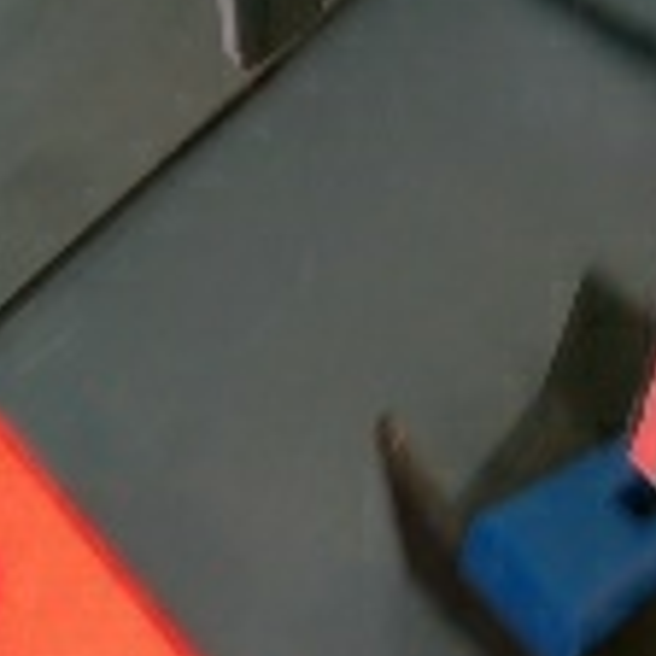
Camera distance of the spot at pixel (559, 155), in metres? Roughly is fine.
about 0.42 metres

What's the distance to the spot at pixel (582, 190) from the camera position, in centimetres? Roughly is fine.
about 40 centimetres

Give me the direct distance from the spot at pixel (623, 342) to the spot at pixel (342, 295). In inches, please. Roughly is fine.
about 5 inches

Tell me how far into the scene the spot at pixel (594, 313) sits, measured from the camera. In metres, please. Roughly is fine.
about 0.33 metres

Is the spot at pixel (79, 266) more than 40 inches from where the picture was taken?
nope

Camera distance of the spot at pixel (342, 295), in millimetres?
about 403 millimetres

